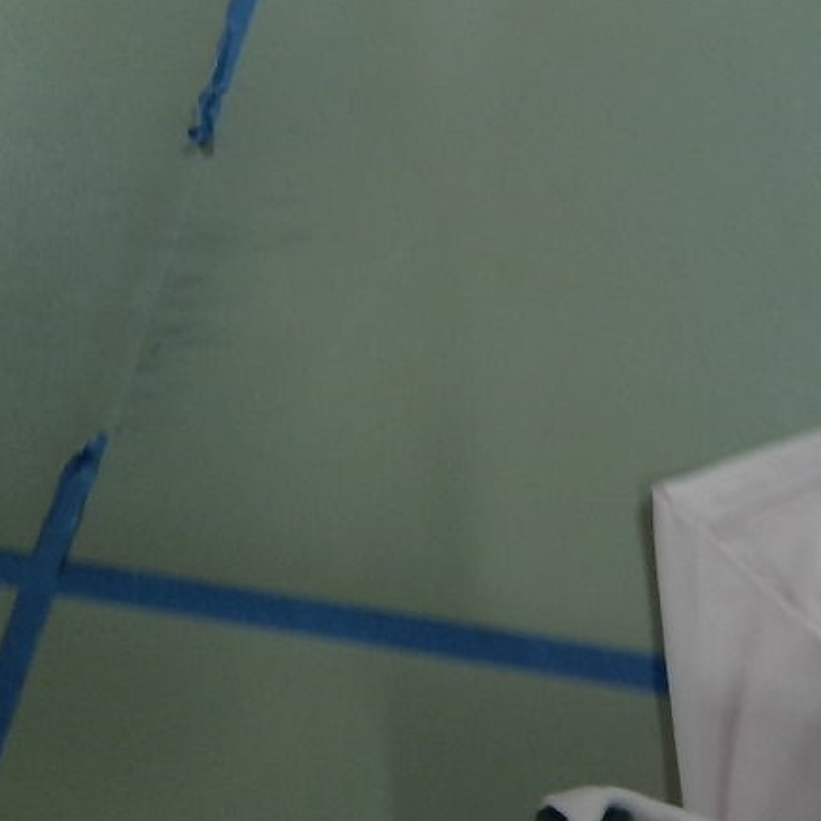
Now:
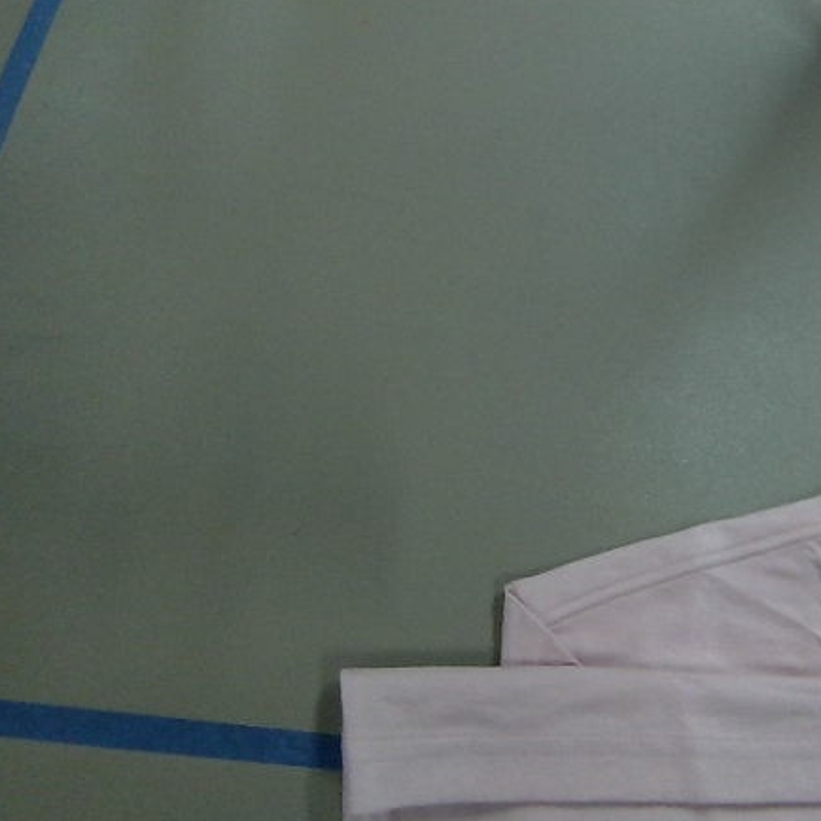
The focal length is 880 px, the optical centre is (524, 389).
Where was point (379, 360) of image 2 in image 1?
[617, 255]
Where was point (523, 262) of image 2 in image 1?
[761, 153]
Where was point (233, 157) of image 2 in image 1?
[459, 59]
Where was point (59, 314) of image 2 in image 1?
[302, 214]
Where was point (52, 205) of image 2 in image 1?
[289, 110]
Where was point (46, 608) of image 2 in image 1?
[305, 495]
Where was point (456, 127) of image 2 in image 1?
[682, 20]
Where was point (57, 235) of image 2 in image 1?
[295, 138]
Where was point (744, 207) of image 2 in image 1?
out of view
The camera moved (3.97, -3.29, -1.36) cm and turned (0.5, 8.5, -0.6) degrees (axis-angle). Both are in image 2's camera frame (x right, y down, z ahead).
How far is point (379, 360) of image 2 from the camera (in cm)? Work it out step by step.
Same point in image 1: (617, 255)
Lens distortion: small
Without the rotation = (617, 255) rotated by (-0.5, -8.5, 0.6) degrees = (487, 264)
Shift in x = 487 − 379 = 108 px
Pixels from centre = 487 − 524 = -37 px
Depth = (focal length × move right − pixels from centre × move ahead) ÷ shift = (880 × 3.97 − (-37) × (-1.36)) ÷ 108 = (3493.6 − 50.32) ÷ 108 = 3443.28 ÷ 108 = 31.9 cm
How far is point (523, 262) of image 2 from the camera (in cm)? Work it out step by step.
Same point in image 1: (761, 153)
Lens distortion: small
Without the rotation = (761, 153) rotated by (-0.5, -8.5, 0.6) degrees = (627, 169)
Shift in x = 627 − 523 = 104 px
Pixels from centre = 627 − 524 = 103 px
Depth = (focal length × move right − pixels from centre × move ahead) ÷ shift = (880 × 3.97 − 103 × (-1.36)) ÷ 104 = (3493.6 − (-140.08)) ÷ 104 = 3633.68 ÷ 104 = 34.9 cm
